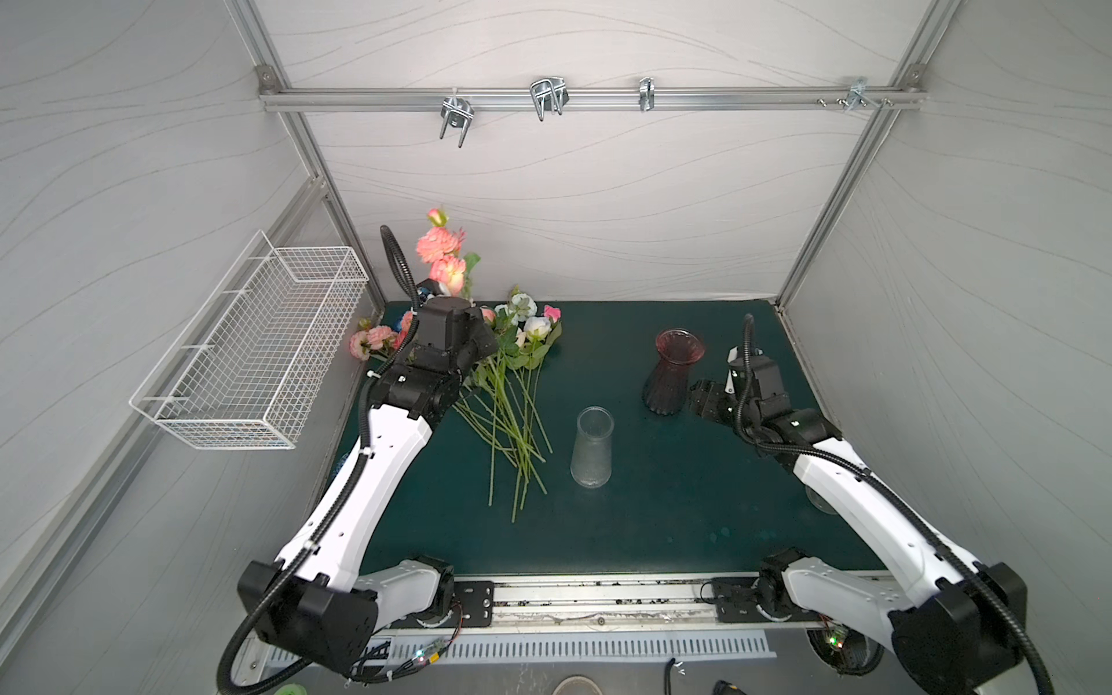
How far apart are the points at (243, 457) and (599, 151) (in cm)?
90.2
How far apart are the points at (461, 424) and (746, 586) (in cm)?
66.0
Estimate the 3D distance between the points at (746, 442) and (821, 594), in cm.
23.2
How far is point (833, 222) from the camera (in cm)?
105.0
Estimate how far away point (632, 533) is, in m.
0.832
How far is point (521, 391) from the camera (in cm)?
102.9
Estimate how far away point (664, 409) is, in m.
0.983
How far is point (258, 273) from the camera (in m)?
0.738
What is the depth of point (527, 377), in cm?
106.4
